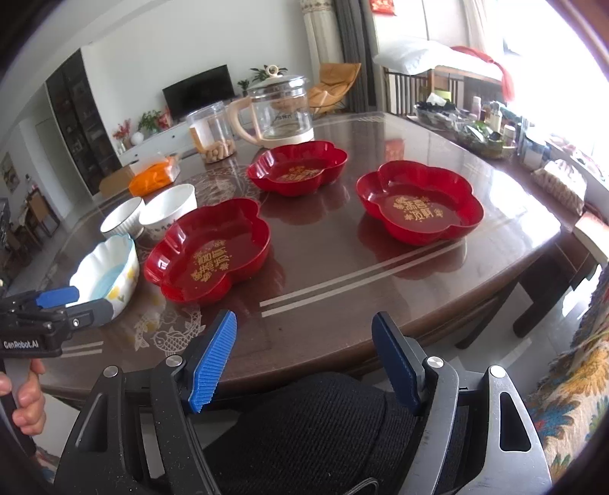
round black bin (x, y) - can't see any round black bin
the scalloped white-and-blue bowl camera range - 327 mm
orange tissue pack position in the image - (154, 175)
